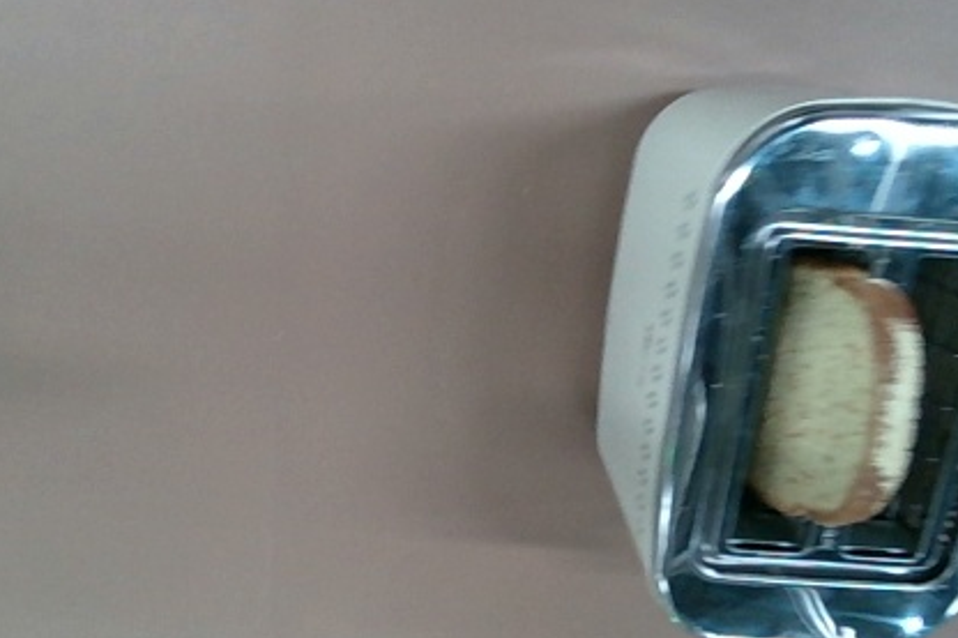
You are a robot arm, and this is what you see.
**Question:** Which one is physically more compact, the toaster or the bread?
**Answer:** The bread.

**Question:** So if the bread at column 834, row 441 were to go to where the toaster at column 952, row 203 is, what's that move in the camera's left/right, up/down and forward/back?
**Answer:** 4.5 centimetres right, 9.3 centimetres up, 0.4 centimetres back.

